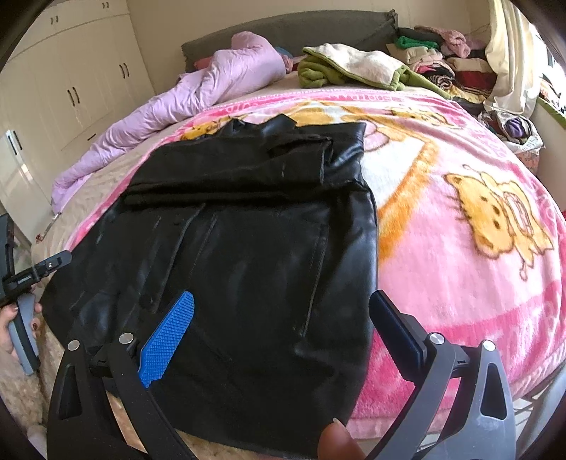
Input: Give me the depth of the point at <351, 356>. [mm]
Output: 136 mm.
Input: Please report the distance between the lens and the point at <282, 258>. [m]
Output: 0.202 m.
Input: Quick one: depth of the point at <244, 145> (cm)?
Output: 35.5 cm.
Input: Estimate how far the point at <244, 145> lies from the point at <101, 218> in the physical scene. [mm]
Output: 308 mm.
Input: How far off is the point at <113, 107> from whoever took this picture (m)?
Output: 1.587 m.
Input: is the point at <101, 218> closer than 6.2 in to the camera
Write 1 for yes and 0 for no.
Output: 0
